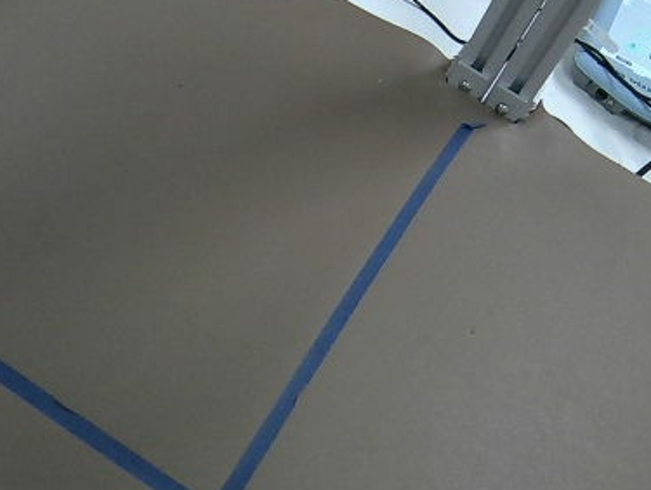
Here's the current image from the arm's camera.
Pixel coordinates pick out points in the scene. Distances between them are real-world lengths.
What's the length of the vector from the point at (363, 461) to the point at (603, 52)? 0.571 metres
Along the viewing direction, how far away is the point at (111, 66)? 0.541 metres
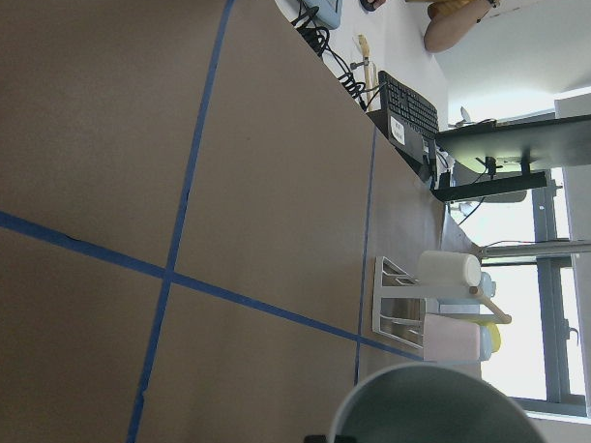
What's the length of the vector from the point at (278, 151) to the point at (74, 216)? 0.289 metres
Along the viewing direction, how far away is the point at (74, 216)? 0.350 metres
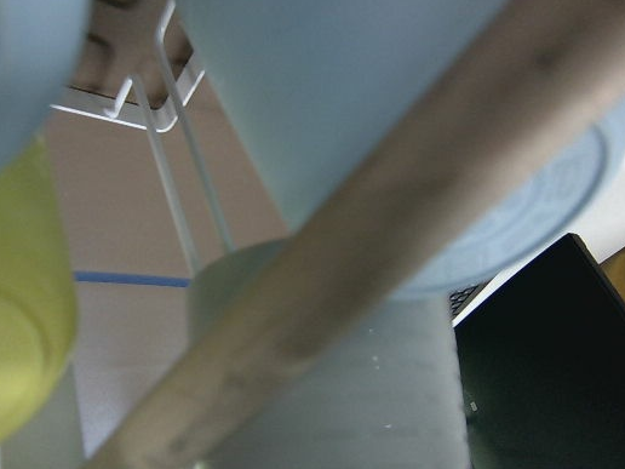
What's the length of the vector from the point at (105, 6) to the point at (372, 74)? 0.155 metres
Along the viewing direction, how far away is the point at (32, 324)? 0.081 metres
